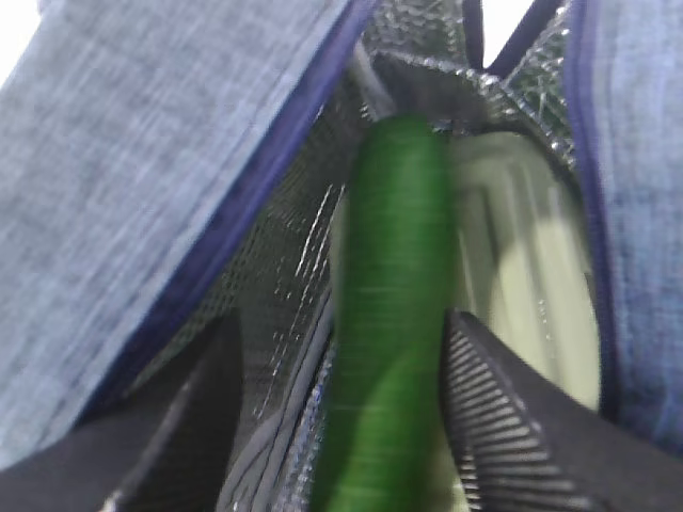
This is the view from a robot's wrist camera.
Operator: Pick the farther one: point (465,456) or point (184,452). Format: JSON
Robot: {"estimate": "point (465,456)"}
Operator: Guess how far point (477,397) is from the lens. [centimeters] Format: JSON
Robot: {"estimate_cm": 9}
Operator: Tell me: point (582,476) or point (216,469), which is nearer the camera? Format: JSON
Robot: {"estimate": "point (582,476)"}
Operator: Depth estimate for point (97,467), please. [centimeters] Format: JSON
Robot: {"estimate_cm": 6}
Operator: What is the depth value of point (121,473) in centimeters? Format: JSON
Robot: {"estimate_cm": 6}
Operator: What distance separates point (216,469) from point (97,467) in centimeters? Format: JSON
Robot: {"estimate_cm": 4}
